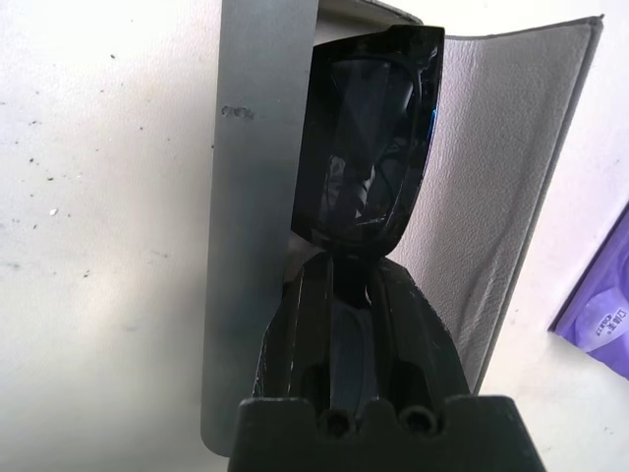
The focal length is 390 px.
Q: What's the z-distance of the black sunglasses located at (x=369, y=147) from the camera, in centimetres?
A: approximately 11.2 centimetres
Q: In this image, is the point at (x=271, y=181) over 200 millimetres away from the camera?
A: no
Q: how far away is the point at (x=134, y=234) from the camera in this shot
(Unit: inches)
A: approximately 4.7 inches
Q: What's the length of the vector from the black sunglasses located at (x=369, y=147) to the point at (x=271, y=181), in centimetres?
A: approximately 3.1 centimetres
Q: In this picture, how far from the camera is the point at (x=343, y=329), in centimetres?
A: approximately 12.7 centimetres
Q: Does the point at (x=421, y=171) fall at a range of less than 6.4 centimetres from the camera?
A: no
